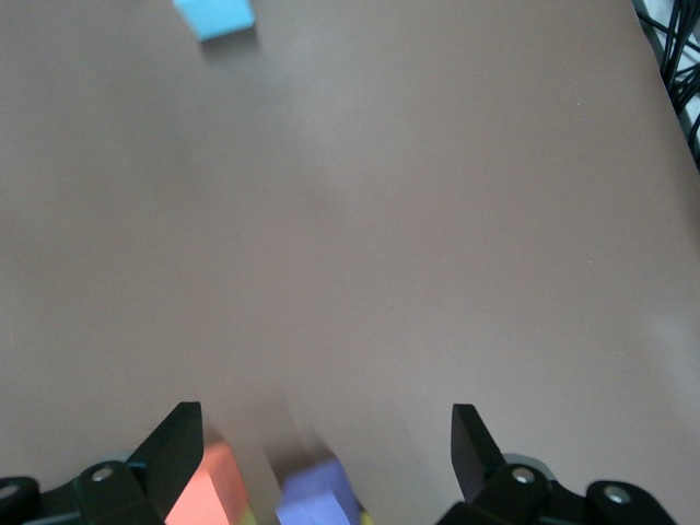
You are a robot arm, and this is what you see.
Given the point at (493, 464) and the point at (370, 305), the farther one from the lens is the point at (370, 305).
distance from the point at (452, 166) to the point at (276, 69) is roughly 0.207 m
In camera coordinates, the point at (535, 458) has a depth of 0.437 m.
Relative to the camera, the point at (594, 76) sits at a depth of 0.431 m.
The estimated depth of the point at (418, 328) from the camera is 0.436 m.
